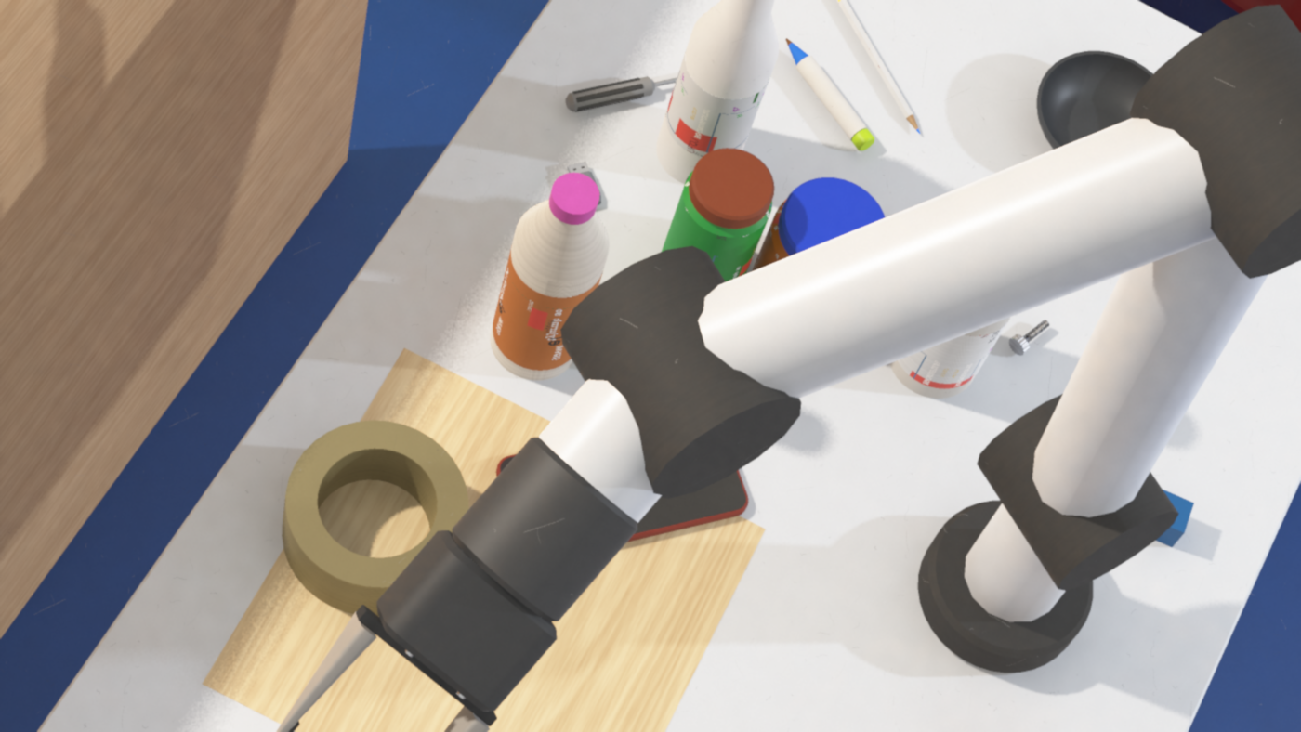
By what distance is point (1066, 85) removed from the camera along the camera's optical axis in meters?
1.991

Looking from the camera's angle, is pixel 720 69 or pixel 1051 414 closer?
pixel 1051 414

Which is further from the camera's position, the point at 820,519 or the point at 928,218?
the point at 820,519

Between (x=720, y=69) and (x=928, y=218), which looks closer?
(x=928, y=218)

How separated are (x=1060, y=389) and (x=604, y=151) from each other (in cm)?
36.2

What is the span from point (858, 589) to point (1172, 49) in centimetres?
52.9

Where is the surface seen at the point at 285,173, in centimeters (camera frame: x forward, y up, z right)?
(263.2, 18.8, -35.6)

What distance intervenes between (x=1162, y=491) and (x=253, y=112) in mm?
1072

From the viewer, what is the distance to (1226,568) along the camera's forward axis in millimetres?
1841

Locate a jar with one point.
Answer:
(724, 209)

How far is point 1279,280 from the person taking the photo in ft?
6.424

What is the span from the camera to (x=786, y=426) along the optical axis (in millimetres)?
1346

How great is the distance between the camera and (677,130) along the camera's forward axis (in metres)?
1.866

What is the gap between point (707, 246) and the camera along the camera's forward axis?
178.6 centimetres

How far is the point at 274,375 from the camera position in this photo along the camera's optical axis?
2.711m

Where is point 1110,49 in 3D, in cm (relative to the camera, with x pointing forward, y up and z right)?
(202.9, 23.8, 34.7)

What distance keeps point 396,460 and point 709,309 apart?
47.4cm

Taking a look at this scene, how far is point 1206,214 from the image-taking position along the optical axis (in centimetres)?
123.0
